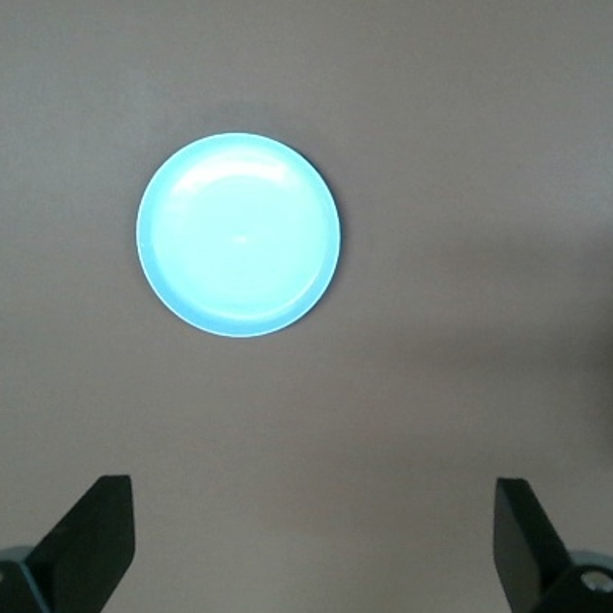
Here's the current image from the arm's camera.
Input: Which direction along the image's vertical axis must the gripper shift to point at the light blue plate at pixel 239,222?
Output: up
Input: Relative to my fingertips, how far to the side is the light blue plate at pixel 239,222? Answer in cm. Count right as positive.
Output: -9.4
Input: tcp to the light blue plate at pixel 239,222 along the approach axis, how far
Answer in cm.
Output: 41.1
